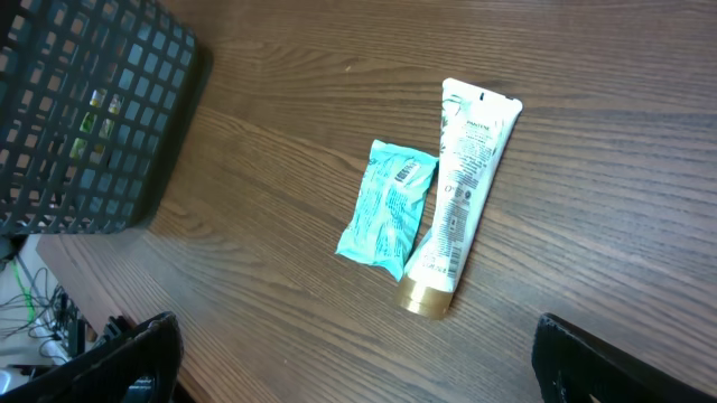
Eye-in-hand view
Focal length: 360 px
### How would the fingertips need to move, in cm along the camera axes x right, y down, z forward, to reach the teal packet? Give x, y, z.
(3.2, -2.5, 25.7)

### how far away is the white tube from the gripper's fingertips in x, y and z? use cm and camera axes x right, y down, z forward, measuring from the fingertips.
(9.1, -4.7, 21.4)

